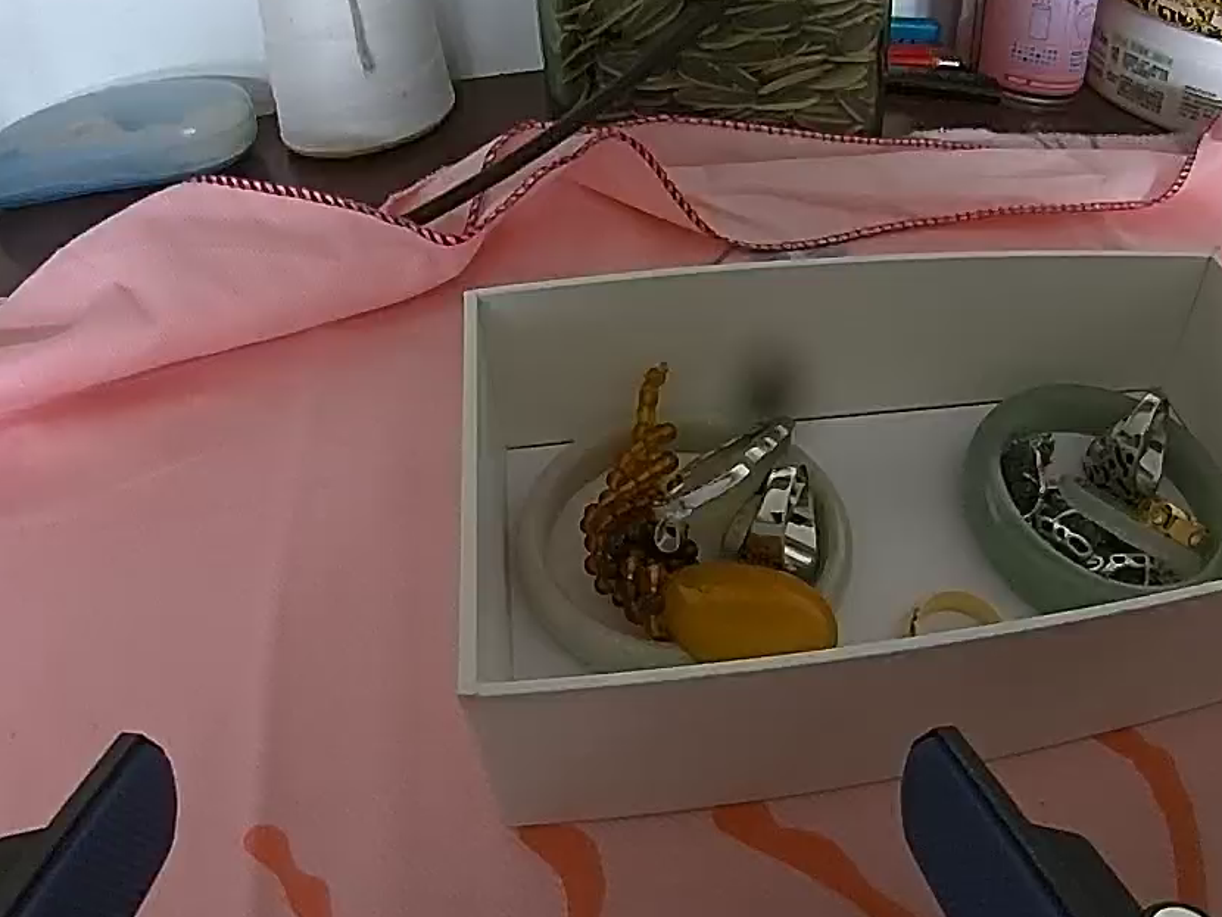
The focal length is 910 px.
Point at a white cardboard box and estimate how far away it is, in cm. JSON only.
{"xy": [832, 727], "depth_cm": 13.0}
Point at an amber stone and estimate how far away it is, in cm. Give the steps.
Pixel: (748, 611)
Opposite edges: (663, 611), (834, 611)
Size in pixels = 834 - 663 = 171 px
True size ~ 3.1 cm
Depth = focal length * true size / size in pixels = 910 * 3.1 / 171 = 16.5 cm
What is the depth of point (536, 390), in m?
0.197
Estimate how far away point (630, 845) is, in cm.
14.6
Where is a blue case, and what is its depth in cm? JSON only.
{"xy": [114, 142], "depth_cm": 34.8}
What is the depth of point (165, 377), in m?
0.245
